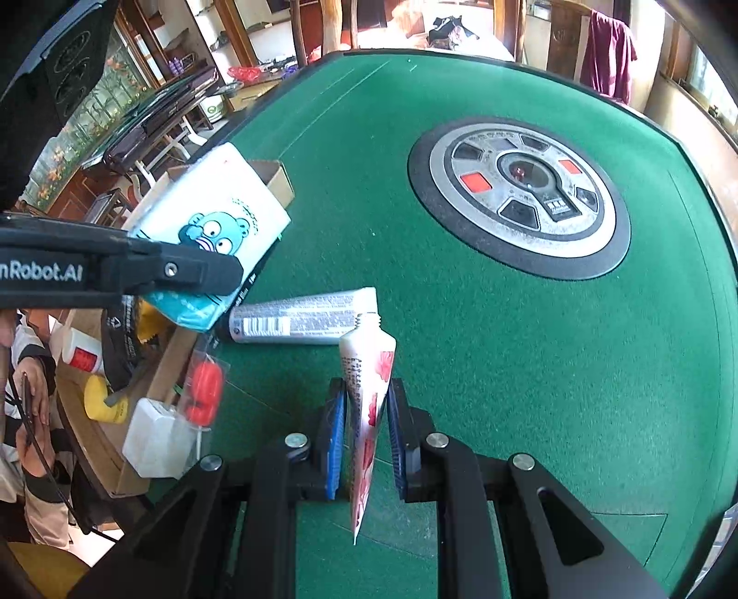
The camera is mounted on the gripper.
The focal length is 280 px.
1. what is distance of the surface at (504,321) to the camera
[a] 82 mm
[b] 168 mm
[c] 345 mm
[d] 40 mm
b
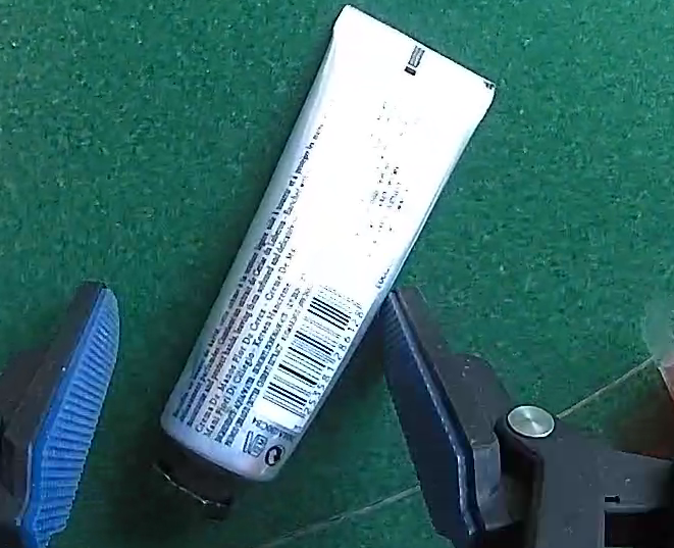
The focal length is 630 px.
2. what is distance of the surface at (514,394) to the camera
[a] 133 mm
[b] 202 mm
a
